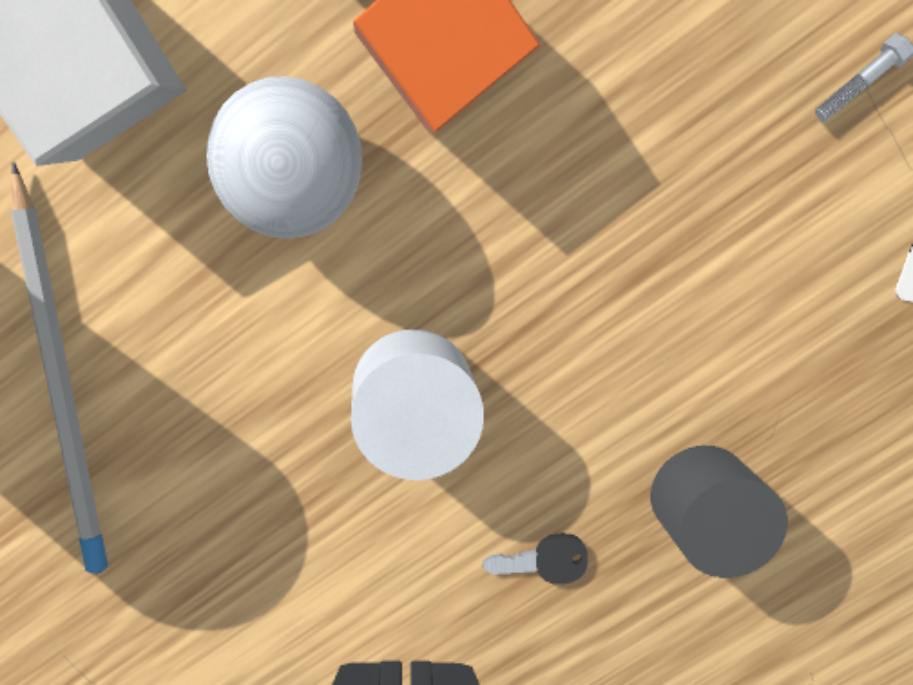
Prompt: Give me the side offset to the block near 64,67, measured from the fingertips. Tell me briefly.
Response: Roughly 8.6cm to the left for the block near 64,67.

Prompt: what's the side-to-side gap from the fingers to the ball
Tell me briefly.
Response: 3.2cm to the left.

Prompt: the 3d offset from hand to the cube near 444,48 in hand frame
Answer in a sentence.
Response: That's 0.9cm to the right, 8.1cm up and 15.8cm forward.

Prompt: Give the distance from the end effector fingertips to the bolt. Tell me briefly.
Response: 24.6cm away.

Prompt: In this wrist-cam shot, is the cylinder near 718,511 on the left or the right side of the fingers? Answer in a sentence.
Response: For the cylinder near 718,511, it's right.

